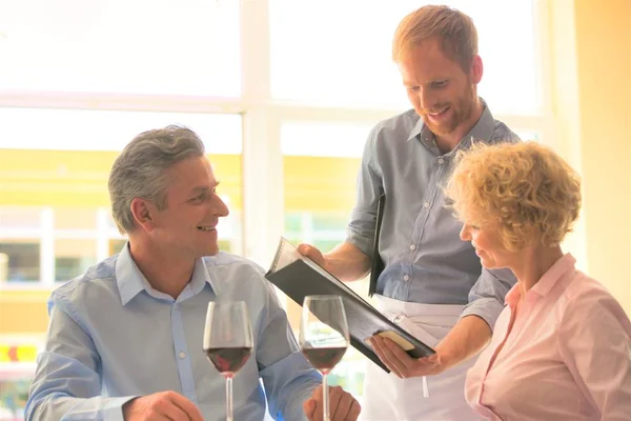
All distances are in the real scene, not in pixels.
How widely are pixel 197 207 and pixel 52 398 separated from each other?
0.61 m

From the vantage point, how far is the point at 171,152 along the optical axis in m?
2.18

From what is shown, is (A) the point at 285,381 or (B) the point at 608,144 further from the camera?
(B) the point at 608,144

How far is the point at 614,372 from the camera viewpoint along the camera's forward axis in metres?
1.60

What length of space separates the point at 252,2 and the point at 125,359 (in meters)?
2.37

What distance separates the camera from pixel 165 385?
6.85ft

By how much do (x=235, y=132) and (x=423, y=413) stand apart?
2.02 m

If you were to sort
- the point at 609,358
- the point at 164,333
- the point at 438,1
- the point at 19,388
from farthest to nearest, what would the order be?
the point at 438,1
the point at 19,388
the point at 164,333
the point at 609,358

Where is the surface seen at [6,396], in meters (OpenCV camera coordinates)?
(-1.40, 0.84, 3.72)

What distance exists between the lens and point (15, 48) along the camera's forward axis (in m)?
3.79

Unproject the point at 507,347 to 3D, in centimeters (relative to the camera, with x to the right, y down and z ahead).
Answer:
(43, 31, 186)

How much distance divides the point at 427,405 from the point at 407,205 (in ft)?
2.00

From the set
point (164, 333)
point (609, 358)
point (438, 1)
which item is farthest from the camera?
point (438, 1)

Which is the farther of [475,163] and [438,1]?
[438,1]

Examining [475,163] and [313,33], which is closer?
[475,163]

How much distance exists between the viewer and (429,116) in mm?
2402

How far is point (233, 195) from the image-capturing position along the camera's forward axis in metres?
4.03

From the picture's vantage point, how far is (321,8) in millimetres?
4223

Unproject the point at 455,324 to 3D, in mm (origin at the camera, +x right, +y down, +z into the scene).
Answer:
(389, 316, 2273)

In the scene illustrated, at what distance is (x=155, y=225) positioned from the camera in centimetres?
220

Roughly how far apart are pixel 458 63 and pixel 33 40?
2.28 metres

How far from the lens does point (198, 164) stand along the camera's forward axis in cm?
222

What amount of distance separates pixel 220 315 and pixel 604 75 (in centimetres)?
335
